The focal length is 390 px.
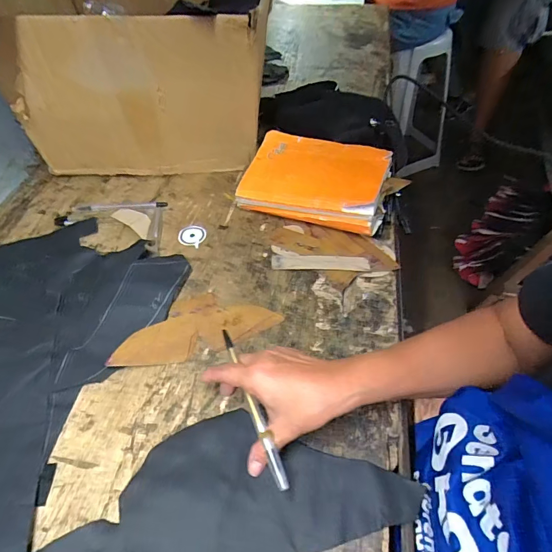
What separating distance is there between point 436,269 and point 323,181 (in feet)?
3.33

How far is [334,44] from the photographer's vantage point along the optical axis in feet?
3.14

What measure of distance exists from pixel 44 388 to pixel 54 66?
404 millimetres

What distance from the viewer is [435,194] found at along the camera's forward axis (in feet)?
5.39

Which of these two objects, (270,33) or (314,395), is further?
(270,33)

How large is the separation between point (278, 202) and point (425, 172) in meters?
1.46

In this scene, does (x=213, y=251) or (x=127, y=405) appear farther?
(x=213, y=251)

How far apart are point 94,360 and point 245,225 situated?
10.60 inches

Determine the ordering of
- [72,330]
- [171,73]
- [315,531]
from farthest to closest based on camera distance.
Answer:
[171,73] > [72,330] > [315,531]

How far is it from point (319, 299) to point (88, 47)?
428mm

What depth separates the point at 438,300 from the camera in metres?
1.34

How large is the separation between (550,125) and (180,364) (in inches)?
60.01

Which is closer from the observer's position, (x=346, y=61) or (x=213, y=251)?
(x=213, y=251)

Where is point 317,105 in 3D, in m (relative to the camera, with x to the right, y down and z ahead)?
(0.070, -0.286, 0.648)

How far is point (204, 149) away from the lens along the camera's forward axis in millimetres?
617

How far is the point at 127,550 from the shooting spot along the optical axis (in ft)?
0.99

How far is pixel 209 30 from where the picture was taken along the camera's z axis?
18.59 inches

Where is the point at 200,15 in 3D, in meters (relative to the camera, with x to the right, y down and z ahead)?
(-0.089, -0.307, 0.455)

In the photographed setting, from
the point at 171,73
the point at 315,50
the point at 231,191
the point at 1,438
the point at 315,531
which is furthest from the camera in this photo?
the point at 315,50

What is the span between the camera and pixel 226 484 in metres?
0.34

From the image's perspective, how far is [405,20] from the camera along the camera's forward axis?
1251 mm

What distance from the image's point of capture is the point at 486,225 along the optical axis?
1.41 meters

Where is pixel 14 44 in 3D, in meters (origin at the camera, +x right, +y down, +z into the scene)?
(-0.325, -0.288, 0.480)
